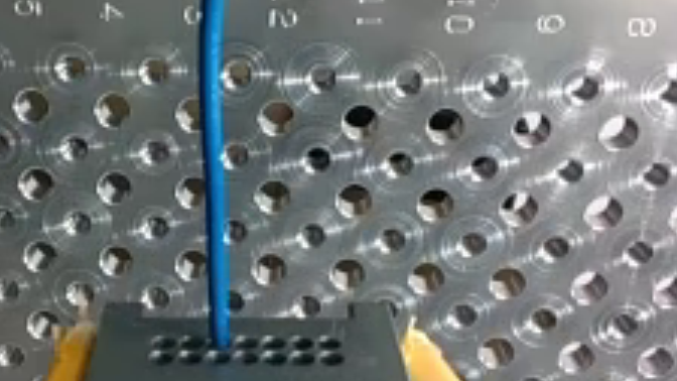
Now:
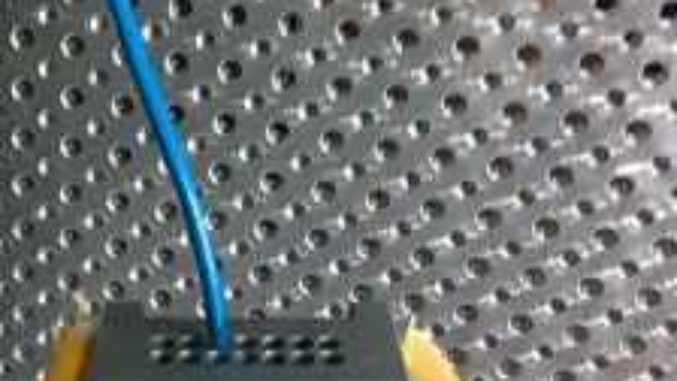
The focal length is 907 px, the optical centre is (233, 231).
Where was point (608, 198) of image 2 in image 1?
out of view
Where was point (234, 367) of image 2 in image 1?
on the gripper
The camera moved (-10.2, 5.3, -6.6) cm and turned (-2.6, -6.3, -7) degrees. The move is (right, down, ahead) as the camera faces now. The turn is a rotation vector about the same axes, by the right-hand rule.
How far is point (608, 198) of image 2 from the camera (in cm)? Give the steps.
Same point in image 1: out of view, so can't triangulate
Estimated depth ≈ 31.7 cm
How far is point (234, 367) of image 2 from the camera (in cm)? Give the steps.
Same point in image 1: it moves with the camera, so can't triangulate
Estimated depth ≈ 11.3 cm
